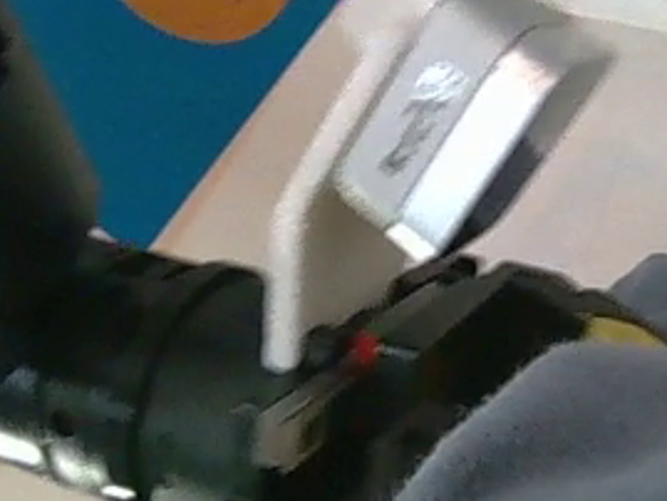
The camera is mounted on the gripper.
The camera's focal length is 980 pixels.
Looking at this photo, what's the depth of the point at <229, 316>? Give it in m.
0.199 m.
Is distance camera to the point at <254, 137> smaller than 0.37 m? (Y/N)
N.
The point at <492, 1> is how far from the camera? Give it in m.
0.156 m.
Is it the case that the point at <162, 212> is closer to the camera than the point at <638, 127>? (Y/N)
N.
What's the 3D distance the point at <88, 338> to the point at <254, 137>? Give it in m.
0.549 m.
